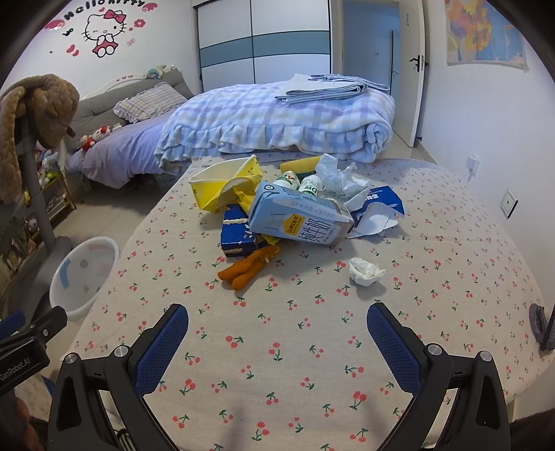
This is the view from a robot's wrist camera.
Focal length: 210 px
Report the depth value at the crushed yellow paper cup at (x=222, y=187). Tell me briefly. Its depth is about 11.5 in.
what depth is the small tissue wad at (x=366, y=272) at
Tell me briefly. Looks like 9.0 in.
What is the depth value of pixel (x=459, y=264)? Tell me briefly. Looks like 9.4 in.
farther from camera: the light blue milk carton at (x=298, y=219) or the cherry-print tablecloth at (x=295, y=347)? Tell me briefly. The light blue milk carton is the farther one.
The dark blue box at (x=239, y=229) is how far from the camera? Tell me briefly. 10.8 in or so.
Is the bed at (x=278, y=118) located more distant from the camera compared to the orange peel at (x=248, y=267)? yep
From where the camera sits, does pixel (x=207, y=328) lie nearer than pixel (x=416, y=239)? yep
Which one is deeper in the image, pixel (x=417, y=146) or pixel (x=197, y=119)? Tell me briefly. That's pixel (x=417, y=146).
